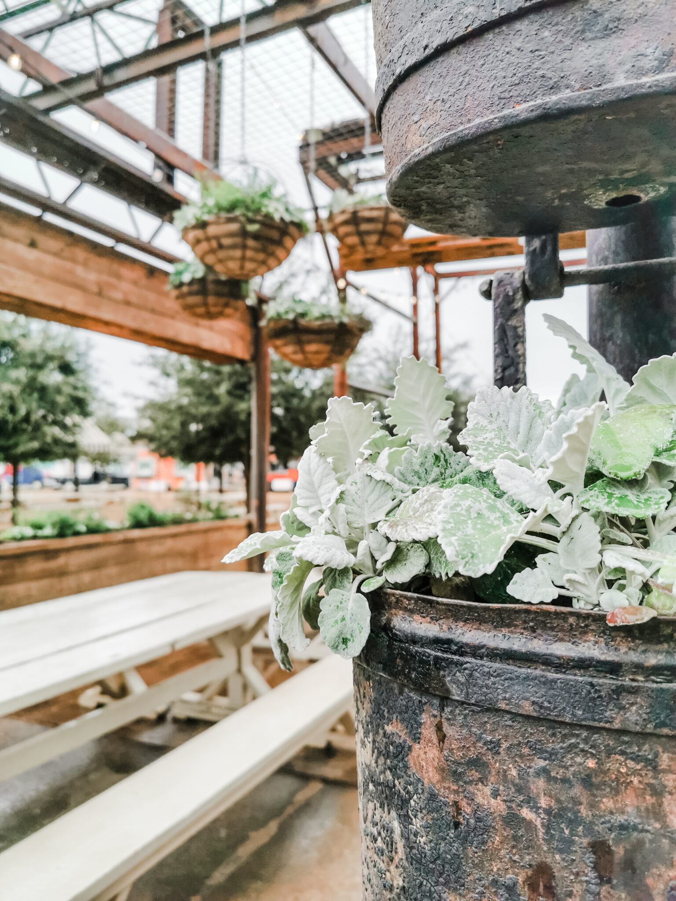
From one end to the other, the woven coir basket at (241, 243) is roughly thirty-nine centimetres.
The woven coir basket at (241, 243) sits two hundred seventy-seven centimetres from the camera.
